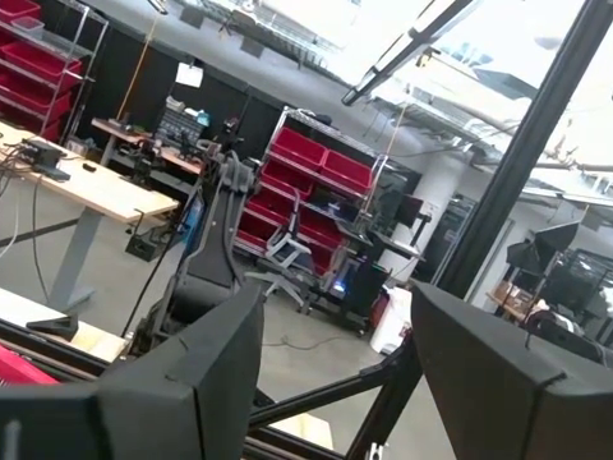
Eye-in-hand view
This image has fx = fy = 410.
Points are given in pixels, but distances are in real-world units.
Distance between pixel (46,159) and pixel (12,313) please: 1.37 metres.
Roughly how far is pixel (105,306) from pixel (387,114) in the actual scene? 3.75 metres.
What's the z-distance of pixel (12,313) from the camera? 0.70 metres.
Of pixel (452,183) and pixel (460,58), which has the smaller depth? Pixel (460,58).
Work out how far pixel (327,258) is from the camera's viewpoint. 4.20 metres.
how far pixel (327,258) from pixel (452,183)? 1.87 metres.
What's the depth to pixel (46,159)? 1.82 metres.
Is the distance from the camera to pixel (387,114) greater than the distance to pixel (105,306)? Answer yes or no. Yes.
